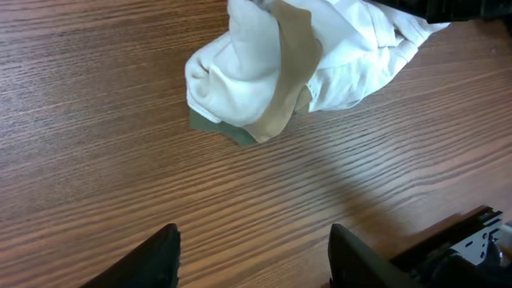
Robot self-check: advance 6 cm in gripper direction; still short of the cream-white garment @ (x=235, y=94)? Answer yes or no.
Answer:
yes
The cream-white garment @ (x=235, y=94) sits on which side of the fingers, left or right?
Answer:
left
